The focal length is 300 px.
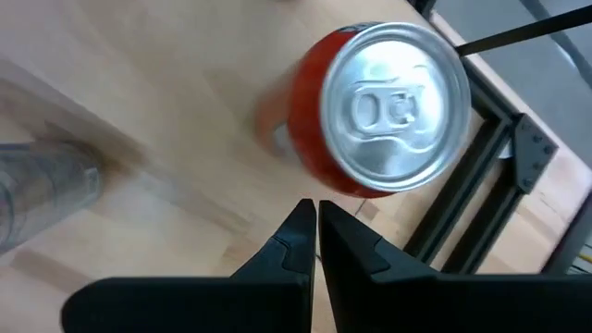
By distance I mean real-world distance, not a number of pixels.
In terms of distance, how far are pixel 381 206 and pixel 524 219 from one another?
0.184m

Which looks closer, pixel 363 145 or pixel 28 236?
pixel 363 145

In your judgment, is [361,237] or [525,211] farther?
[525,211]

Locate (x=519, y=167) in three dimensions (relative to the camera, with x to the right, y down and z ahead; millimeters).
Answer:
(226, 4, 298)

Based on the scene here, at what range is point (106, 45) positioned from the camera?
0.589 feet

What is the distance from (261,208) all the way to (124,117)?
127 millimetres

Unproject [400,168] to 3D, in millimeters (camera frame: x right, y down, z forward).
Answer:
(36, 2, 101)

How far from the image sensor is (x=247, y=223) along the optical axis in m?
0.259

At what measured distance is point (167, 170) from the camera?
0.781 feet

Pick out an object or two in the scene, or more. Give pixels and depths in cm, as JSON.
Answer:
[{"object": "red can", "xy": [381, 106], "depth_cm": 9.7}]

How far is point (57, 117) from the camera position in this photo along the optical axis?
0.708 ft

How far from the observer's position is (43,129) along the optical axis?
0.704ft

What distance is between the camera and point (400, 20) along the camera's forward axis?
0.227 m

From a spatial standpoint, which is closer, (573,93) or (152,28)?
(152,28)

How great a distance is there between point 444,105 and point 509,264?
32.3 cm

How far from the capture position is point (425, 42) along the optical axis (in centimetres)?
9.7

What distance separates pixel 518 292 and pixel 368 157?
0.065 meters

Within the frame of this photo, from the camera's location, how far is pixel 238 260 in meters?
0.261
